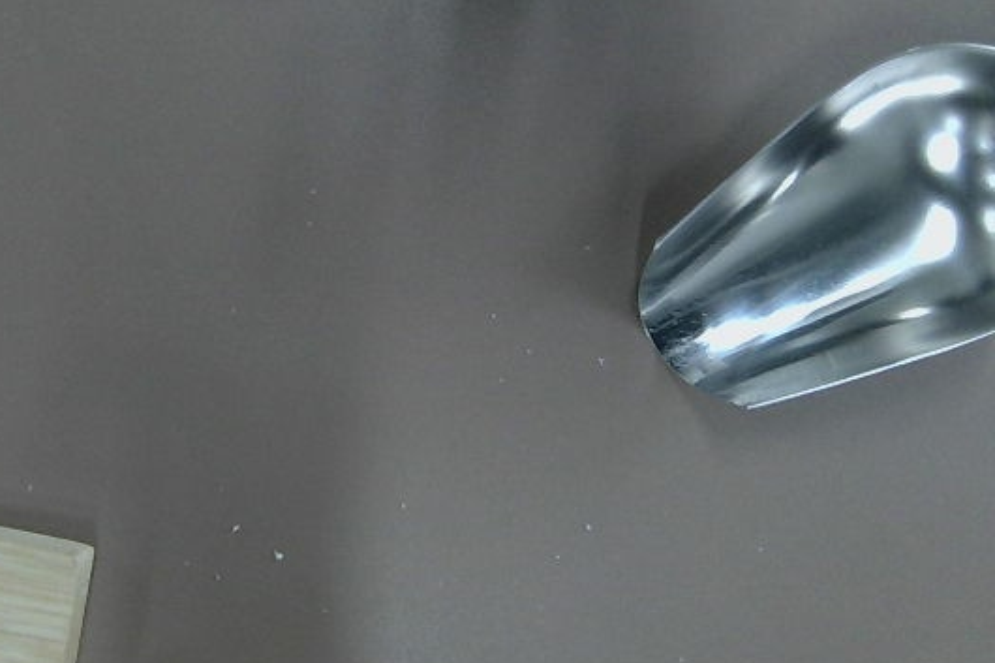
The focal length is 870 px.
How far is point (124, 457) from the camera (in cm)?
33.2
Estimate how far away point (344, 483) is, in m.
0.329
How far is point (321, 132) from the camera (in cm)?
32.6
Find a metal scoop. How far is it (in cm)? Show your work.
Location: (834, 263)
Endpoints: (798, 121), (875, 370)
Span in pixels = √((875 - 798)² + (370 - 121)²) = 261 px
Real span ≈ 9.1 cm
Distance = focal length · real span / span in pixels = 870 · 9.1 / 261 = 30.3 cm
